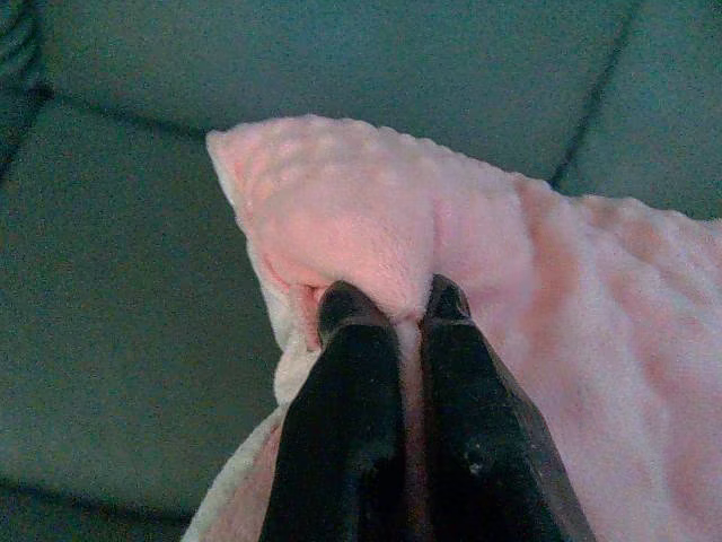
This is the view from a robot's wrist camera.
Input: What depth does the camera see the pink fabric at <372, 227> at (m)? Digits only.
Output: 0.101
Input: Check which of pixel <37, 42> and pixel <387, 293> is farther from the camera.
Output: pixel <37, 42>
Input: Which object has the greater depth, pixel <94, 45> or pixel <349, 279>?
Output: pixel <94, 45>
